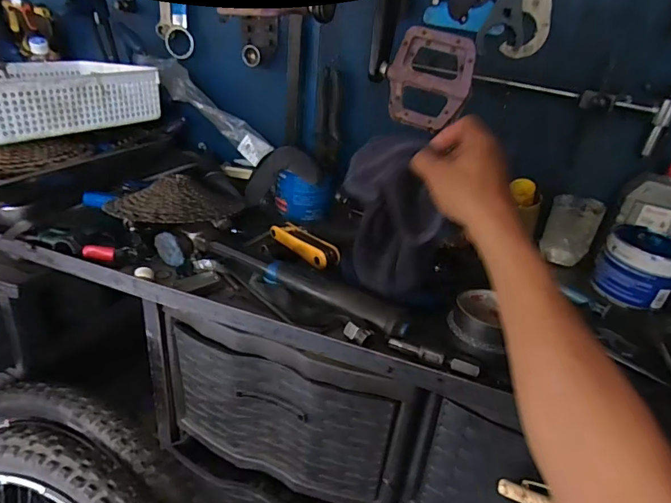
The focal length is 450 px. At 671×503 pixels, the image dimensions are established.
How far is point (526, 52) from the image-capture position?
0.672 m

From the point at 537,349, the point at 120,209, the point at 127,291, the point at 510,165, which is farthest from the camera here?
the point at 510,165

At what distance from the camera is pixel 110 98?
2.349 ft

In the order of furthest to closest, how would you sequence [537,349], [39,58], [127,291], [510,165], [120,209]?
[39,58]
[510,165]
[120,209]
[127,291]
[537,349]

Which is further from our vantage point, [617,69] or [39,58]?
[39,58]

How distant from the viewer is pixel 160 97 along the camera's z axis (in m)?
0.802

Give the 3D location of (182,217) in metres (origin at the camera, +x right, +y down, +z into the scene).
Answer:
(-0.207, -0.046, 0.611)

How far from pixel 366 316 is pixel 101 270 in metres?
0.332

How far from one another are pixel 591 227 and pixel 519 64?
26.9cm

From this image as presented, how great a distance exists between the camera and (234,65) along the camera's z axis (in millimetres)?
824

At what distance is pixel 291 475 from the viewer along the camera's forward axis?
0.615 metres

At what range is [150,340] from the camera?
613mm

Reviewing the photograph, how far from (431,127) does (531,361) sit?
29.8cm

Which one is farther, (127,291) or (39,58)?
(39,58)

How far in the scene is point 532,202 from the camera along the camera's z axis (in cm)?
72.0

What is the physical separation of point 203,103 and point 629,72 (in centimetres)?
67.3

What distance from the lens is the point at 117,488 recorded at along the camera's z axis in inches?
22.56

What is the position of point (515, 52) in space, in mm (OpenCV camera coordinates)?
(269, -297, 676)

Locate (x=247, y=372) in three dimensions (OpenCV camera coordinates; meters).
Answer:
(-0.109, 0.150, 0.560)

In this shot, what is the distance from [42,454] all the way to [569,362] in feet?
2.118

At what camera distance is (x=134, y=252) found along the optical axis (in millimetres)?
596

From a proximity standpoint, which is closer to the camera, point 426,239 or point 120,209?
point 426,239

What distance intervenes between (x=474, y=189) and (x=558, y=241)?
1.283ft
